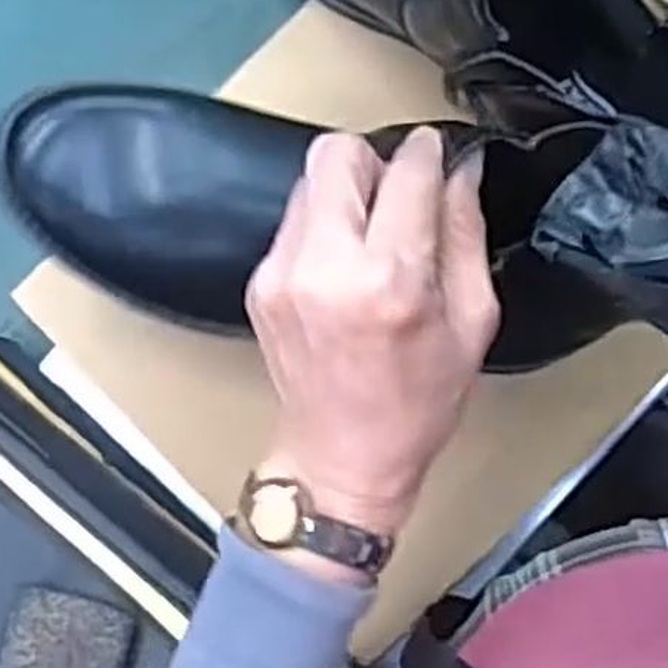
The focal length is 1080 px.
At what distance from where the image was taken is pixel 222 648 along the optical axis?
335 millimetres

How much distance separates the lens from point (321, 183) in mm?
319

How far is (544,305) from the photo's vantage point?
0.420 m

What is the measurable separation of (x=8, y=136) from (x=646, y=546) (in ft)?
0.963

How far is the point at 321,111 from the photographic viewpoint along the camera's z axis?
51.0cm

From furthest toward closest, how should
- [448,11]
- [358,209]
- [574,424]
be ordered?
[574,424] > [448,11] > [358,209]

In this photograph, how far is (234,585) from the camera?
1.110 ft

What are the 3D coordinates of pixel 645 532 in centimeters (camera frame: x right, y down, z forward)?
(11.8, 7.6, 41.4)

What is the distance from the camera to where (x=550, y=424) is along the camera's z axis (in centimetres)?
51.0

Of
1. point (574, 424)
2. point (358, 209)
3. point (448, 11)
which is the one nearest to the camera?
point (358, 209)

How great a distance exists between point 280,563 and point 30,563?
0.149m

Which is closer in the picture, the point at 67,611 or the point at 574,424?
the point at 67,611

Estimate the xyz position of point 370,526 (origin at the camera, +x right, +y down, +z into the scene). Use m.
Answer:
(0.011, 0.060, 0.333)

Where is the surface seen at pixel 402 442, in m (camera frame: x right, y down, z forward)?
(0.021, 0.033, 0.326)

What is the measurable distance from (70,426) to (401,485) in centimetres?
22.0

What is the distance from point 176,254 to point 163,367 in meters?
0.127

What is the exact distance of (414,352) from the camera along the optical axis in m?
0.310

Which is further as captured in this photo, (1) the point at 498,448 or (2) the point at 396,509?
(1) the point at 498,448

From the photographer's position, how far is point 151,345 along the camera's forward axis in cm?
52.2

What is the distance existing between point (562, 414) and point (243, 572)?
0.725 feet

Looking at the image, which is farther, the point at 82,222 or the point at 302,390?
the point at 82,222

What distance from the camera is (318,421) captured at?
1.078 ft

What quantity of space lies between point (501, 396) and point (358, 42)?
18.3 centimetres
